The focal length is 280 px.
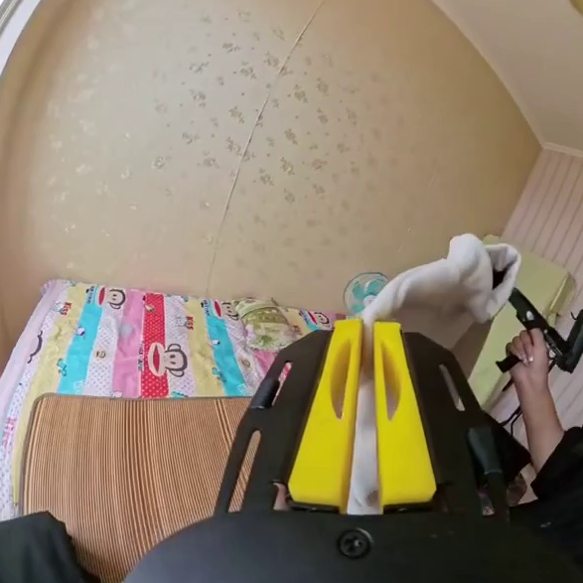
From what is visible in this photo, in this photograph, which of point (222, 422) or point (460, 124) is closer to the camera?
point (222, 422)

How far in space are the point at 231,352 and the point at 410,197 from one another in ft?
4.948

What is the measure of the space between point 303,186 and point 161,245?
2.736 feet

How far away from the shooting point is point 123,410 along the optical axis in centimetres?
84.9

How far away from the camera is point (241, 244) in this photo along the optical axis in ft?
5.280

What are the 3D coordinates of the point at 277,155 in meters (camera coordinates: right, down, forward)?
(-0.103, -0.720, 1.435)

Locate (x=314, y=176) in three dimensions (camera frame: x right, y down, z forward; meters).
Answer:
(0.104, -0.653, 1.541)

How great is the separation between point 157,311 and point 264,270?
0.658 metres

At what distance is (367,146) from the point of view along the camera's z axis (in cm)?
152.8

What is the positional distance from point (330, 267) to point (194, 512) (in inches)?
61.01

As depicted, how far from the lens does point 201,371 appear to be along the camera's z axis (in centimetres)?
114.6

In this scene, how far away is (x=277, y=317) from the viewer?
1.619 m

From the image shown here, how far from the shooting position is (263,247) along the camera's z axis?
165.9 centimetres

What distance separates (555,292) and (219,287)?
2448mm

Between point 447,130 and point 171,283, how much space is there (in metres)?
2.023

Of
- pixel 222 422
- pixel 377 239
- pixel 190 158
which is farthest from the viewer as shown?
pixel 377 239

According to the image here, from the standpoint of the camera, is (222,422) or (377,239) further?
(377,239)

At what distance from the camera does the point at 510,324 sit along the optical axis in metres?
1.670

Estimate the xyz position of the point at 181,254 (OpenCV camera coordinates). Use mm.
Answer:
(-612, -207, 1527)

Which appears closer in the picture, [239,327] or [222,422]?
[222,422]

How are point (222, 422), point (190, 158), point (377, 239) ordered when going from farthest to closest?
point (377, 239), point (190, 158), point (222, 422)

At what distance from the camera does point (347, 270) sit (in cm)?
190.2

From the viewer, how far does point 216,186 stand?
1424 millimetres
